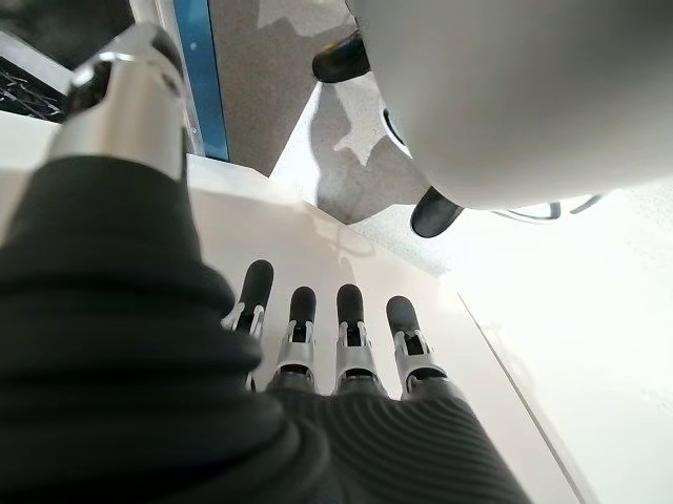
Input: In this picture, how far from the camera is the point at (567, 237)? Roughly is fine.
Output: 59 cm
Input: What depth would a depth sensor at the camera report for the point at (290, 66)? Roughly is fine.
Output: 63 cm
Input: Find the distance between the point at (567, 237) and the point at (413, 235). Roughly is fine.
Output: 25 cm
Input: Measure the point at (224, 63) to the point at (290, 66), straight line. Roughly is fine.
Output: 14 cm
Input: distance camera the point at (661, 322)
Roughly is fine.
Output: 57 cm
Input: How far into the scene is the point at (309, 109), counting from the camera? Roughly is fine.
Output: 64 cm
